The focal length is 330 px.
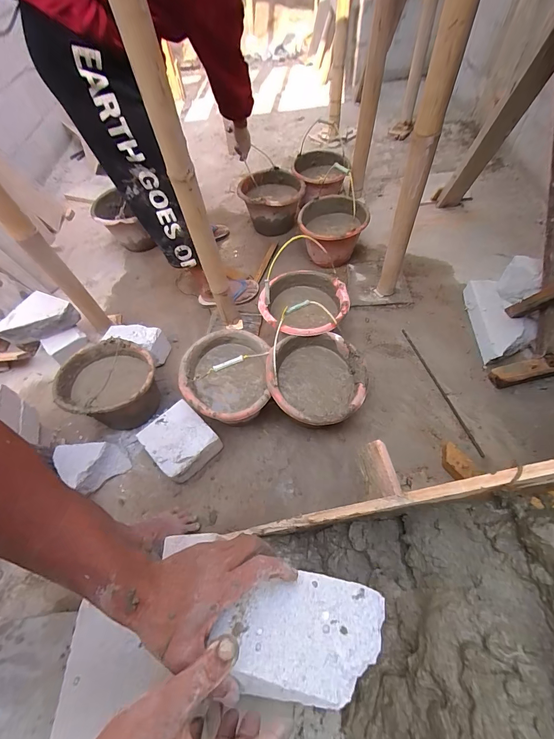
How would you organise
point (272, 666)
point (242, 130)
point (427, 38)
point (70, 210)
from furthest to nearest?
point (70, 210) > point (427, 38) > point (242, 130) > point (272, 666)

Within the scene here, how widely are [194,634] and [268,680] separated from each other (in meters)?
0.081

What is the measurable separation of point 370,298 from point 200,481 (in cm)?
97.3

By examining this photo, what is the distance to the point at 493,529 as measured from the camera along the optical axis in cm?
36.5

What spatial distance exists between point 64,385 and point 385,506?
1.036 m

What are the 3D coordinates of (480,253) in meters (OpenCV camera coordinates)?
(0.965, -0.552, 1.551)

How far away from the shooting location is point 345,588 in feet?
1.181

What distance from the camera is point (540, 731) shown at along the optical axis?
26.9cm

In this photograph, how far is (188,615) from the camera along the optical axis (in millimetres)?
308

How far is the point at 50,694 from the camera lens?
0.616 m

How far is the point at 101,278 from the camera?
1591 mm

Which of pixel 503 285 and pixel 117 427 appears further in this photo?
pixel 503 285

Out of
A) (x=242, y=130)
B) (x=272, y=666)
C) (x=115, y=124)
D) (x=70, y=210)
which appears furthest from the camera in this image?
(x=70, y=210)

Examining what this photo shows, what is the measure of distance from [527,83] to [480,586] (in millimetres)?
1480

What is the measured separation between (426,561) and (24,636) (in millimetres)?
811

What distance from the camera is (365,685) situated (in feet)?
1.220

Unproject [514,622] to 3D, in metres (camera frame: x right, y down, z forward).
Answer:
(0.242, 0.258, 0.333)

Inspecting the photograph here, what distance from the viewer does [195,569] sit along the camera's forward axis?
1.115ft

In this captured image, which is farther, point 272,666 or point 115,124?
point 115,124

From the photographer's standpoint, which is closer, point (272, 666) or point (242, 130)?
point (272, 666)

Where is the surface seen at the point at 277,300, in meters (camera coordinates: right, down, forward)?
(0.003, -0.266, 1.263)

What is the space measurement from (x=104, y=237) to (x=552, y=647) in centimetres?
241.1

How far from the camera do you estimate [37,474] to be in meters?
0.313
